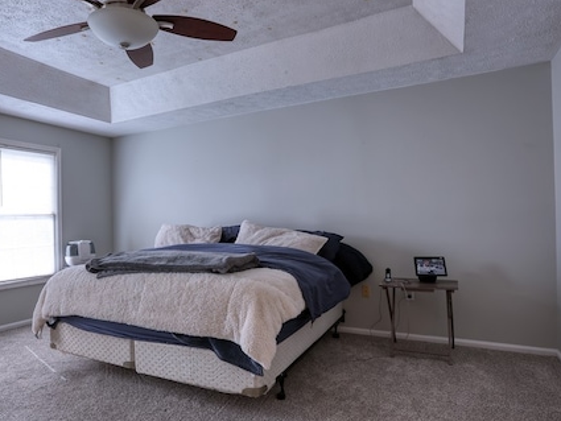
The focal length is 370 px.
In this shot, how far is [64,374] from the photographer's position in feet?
8.12

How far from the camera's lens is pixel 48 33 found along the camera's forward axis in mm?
2164

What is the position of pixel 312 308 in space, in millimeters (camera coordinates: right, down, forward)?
(193, 644, 2436)

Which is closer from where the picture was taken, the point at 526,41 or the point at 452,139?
the point at 526,41

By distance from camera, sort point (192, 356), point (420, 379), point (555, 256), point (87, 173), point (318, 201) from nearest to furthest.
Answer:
point (192, 356) → point (420, 379) → point (555, 256) → point (318, 201) → point (87, 173)

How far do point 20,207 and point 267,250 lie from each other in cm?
293

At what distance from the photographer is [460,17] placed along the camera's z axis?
2486 mm

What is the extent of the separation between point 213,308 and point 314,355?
130cm

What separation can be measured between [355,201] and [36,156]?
3608 millimetres

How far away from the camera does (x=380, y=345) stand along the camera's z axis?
327 cm

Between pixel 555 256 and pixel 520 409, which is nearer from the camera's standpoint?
pixel 520 409

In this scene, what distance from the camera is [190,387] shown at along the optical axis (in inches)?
91.5

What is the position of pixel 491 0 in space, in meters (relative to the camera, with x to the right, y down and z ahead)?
(1.15, -1.16, 2.24)

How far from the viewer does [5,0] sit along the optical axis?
2381 millimetres

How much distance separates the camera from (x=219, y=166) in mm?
4333

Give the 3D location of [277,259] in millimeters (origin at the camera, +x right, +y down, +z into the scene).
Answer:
(-35, 368, 2746)

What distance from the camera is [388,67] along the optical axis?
3.06m

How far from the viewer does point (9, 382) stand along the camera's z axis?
2.34 metres

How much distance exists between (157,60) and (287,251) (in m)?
2.18

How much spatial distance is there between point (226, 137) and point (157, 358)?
2.75 metres

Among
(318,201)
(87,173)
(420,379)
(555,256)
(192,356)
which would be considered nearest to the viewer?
(192,356)

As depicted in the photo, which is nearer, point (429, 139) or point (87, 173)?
point (429, 139)

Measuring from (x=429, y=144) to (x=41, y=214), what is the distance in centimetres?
420
